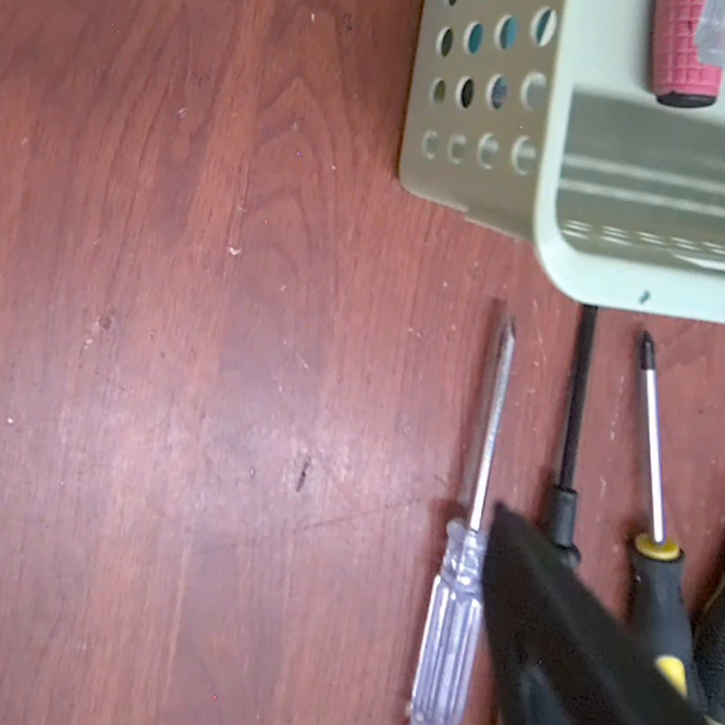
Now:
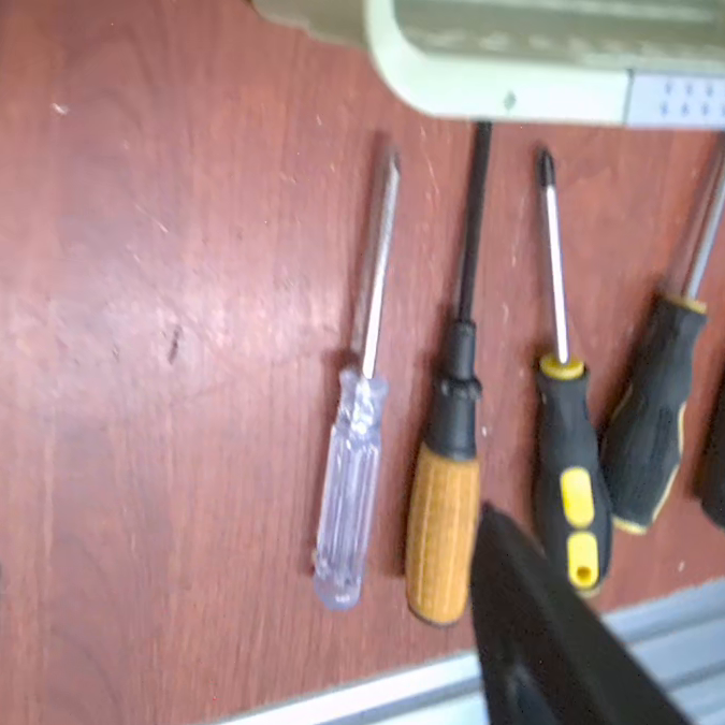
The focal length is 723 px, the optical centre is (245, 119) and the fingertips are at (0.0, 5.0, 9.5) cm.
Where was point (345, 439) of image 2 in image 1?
[449, 590]
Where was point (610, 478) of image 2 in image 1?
[704, 673]
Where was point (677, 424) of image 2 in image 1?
out of view
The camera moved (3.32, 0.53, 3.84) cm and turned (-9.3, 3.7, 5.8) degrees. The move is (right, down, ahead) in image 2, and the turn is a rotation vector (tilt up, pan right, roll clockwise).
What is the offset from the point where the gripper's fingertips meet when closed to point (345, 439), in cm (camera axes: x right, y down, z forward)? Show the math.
Match in image 1: (449, 590)
Lens distortion: small
Without the rotation = (449, 590) rotated by (9.3, -3.7, -5.8) degrees = (421, 414)
Disparity in x = 421 - 345 = 76 px
Pixels from centre = 421 - 245 = 176 px
Depth = (focal length * move right - pixels from centre * move ahead) / disparity = (723 * 3.32 - 176 * 3.84) / 76 = (2400.36 - 675.84) / 76 = 1724.52 / 76 = 22.7 cm
Right of the camera ~ 3.1 cm
Down from the camera ~ 9.4 cm
From the fingertips = (right, down, depth) - fingertips = (3.1, 9.4, 22.7) - (0.0, 5.0, 9.5) = (3.1, 4.4, 13.2) cm
Between the fingers? no
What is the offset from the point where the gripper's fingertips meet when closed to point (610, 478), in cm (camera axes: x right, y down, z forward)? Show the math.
Match in image 1: (704, 673)
Lens distortion: small
Without the rotation = (704, 673) rotated by (9.3, -3.7, -5.8) degrees = (643, 451)
Disparity in x = 643 - 610 = 33 px
Pixels from centre = 643 - 245 = 398 px
Depth = (focal length * move right - pixels from centre * move ahead) / disparity = (723 * 3.32 - 398 * 3.84) / 33 = (2400.36 - 1528.32) / 33 = 872.04 / 33 = 26.4 cm
Right of the camera ~ 13.4 cm
Down from the camera ~ 12.3 cm
From the fingertips = (right, down, depth) - fingertips = (13.4, 12.3, 26.4) - (0.0, 5.0, 9.5) = (13.4, 7.3, 16.9) cm
Between the fingers? no
